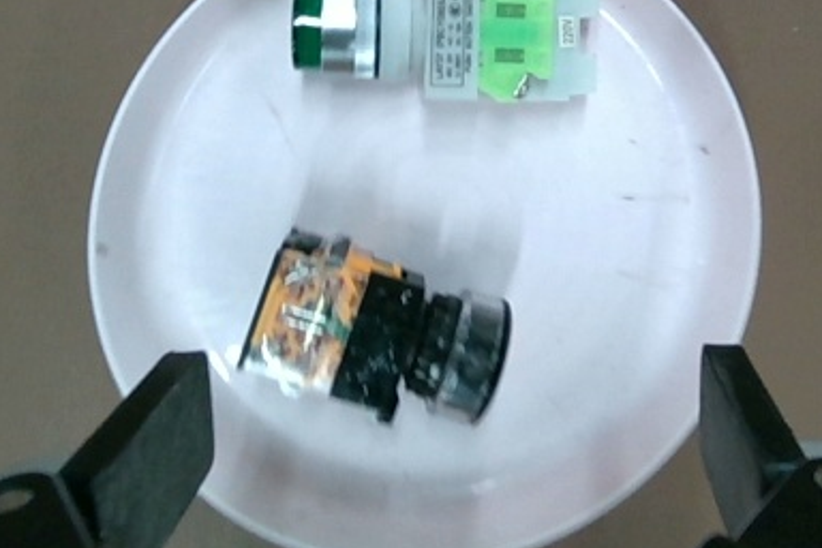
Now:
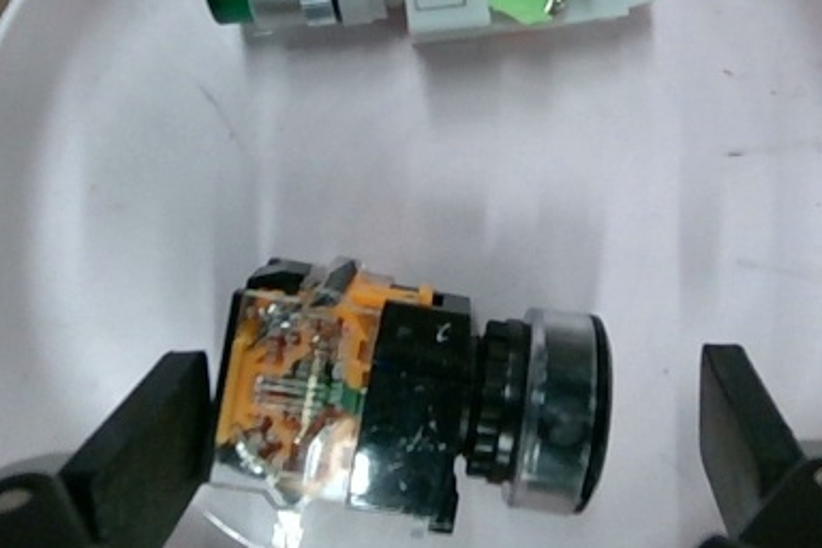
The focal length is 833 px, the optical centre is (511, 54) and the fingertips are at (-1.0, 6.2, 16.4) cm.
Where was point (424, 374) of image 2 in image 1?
[390, 321]
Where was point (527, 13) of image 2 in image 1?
[502, 96]
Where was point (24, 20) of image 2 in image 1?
[169, 48]
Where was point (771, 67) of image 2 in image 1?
[662, 142]
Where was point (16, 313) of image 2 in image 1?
[130, 241]
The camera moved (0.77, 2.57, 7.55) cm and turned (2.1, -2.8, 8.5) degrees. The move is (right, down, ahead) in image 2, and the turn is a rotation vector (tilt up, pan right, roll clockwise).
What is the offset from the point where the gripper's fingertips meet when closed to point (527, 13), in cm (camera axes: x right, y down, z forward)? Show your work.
Match in image 1: (502, 96)
Lens distortion: small
Corrected for the turn = (502, 96) rotated by (-2.1, 2.8, -8.5) degrees = (551, 124)
Parallax in y = 124 - 13 = 111 px
Pixels from centre = 124 - 54 = 70 px
Depth = (focal length * move down - pixels from centre * move ahead) / parallax = (833 * 2.57 - 70 * 7.55) / 111 = (2140.81 - 528.5) / 111 = 1612.31 / 111 = 14.5 cm
Right of the camera = (x - centre x) * depth / focal length = (527 - 511) * 14.5 / 833 = 0.3 cm
Down from the camera = (y - centre y) * depth / focal length = (13 - 54) * 14.5 / 833 = -0.7 cm
Offset = (right, down, depth) - fingertips = (0.3, -0.7, 14.5) - (-1.0, 6.2, 16.4) = (1.3, -6.9, -1.9) cm
Between the fingers? no
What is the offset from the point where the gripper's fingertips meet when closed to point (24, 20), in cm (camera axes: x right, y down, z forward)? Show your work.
Match in image 1: (169, 48)
Lens distortion: small
Corrected for the turn = (169, 48) rotated by (-2.1, 2.8, -8.5) degrees = (220, 125)
Parallax in x = 220 - 24 = 196 px
Pixels from centre = 220 - 511 = -291 px
Depth = (focal length * move right - pixels from centre * move ahead) / parallax = (833 * 0.77 - (-291) * 7.55) / 196 = (641.41 - (-2197.05)) / 196 = 2838.46 / 196 = 14.5 cm
Right of the camera = (x - centre x) * depth / focal length = (24 - 511) * 14.5 / 833 = -8.5 cm
Down from the camera = (y - centre y) * depth / focal length = (20 - 54) * 14.5 / 833 = -0.6 cm
Offset = (right, down, depth) - fingertips = (-8.5, -0.6, 14.5) - (-1.0, 6.2, 16.4) = (-7.5, -6.8, -1.9) cm
Between the fingers? no
